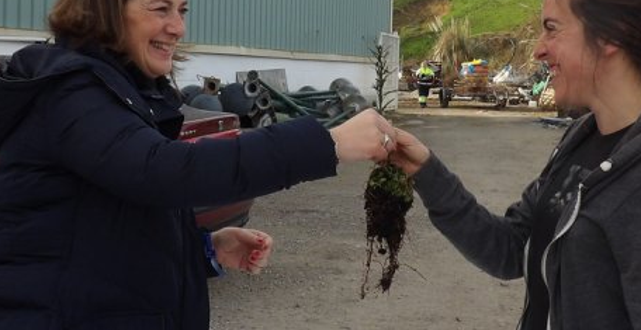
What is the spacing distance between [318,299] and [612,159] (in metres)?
5.19

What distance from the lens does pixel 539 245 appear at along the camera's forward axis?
2264 millimetres

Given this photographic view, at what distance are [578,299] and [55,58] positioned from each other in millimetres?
1213

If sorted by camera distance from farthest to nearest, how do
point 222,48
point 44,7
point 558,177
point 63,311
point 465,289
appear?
point 222,48
point 44,7
point 465,289
point 558,177
point 63,311

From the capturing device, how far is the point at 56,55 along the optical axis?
1996 mm

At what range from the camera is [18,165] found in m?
2.01

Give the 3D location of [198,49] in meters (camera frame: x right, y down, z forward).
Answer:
(-2.23, -2.12, 17.09)

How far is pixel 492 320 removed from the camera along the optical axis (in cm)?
662

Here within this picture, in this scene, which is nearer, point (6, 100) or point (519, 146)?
point (6, 100)

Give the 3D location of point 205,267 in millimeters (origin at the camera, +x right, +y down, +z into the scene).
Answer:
(-288, 258, 2351)

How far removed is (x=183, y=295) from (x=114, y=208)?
0.88 ft

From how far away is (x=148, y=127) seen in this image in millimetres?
1941

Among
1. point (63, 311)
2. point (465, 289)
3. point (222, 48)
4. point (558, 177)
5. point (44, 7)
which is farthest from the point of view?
point (222, 48)

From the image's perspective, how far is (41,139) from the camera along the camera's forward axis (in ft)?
6.42

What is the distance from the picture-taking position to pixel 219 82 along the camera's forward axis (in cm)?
1674

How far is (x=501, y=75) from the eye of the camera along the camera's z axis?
36.4 m

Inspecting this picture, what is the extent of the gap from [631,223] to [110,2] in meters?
1.21

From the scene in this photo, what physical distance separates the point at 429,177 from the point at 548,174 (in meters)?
0.35

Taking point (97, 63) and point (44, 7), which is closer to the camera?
point (97, 63)

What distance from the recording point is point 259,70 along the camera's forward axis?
63.6 ft

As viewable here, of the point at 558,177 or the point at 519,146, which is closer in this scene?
the point at 558,177

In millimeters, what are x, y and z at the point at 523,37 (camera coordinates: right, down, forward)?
(10686, -6735, 49321)

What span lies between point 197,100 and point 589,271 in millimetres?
13560
